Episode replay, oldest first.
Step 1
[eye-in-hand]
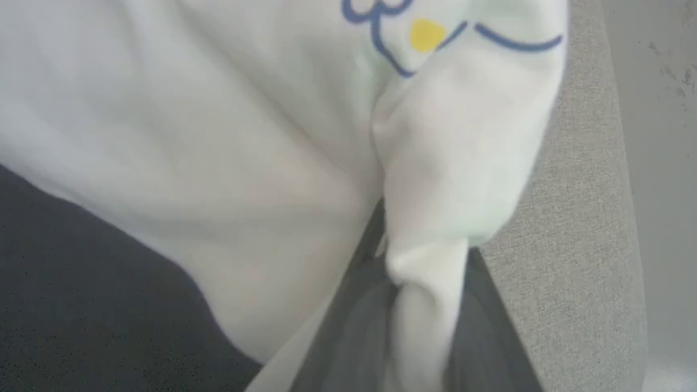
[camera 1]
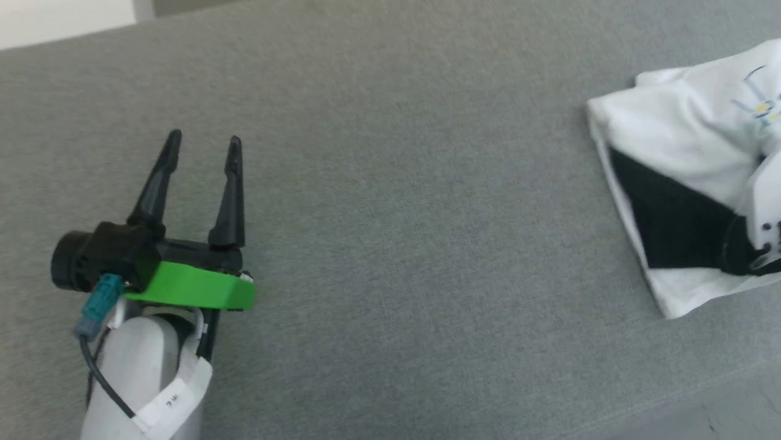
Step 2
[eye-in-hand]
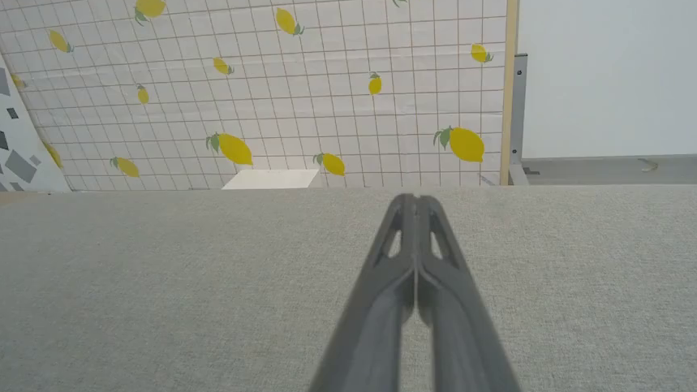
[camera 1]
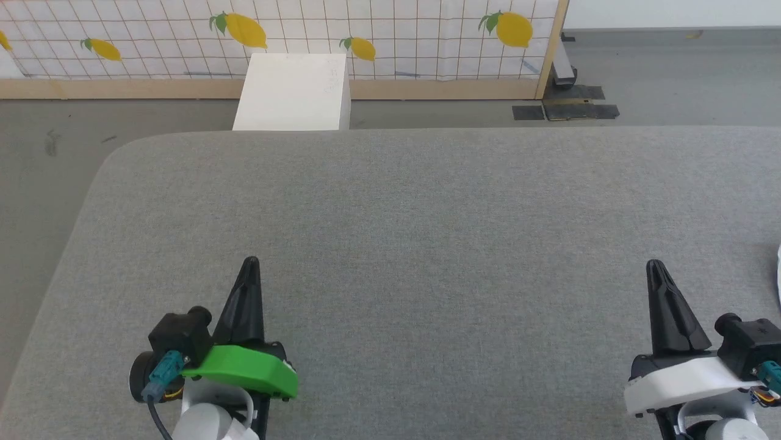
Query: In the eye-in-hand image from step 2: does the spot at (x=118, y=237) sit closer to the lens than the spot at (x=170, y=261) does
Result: No
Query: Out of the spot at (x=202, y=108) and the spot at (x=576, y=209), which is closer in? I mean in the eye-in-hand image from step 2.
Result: The closer one is the spot at (x=576, y=209).
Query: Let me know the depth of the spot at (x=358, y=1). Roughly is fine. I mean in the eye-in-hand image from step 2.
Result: I'd estimate 820 millimeters.
